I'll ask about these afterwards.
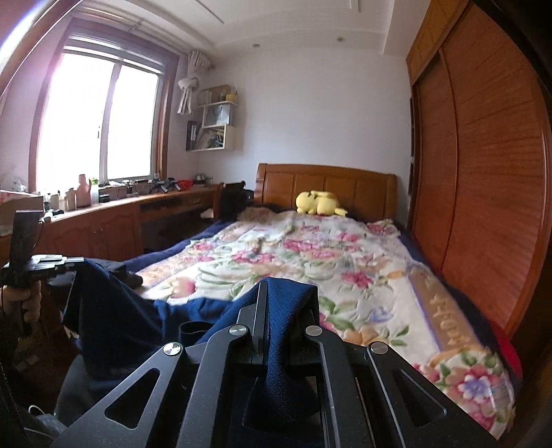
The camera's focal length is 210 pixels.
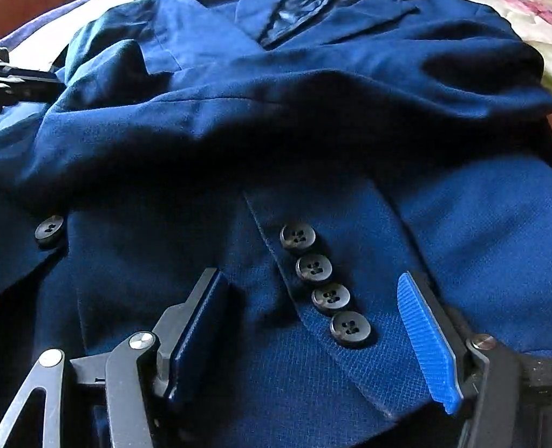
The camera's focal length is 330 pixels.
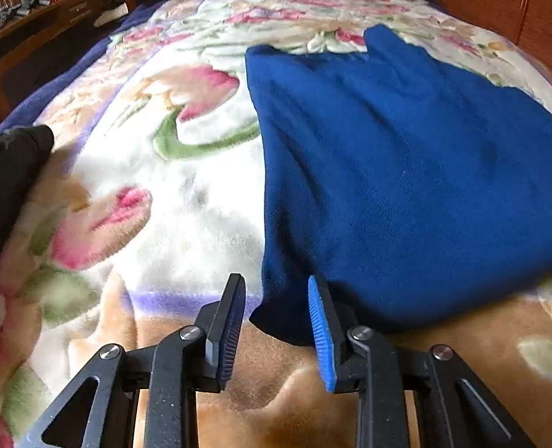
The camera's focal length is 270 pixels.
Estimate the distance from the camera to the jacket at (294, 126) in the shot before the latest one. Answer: 0.4 ft.
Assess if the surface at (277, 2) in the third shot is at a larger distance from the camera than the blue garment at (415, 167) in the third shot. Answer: Yes.
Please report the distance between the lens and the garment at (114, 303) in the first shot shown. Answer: 1.0 ft.
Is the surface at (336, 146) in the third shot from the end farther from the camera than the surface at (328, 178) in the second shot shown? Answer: Yes.
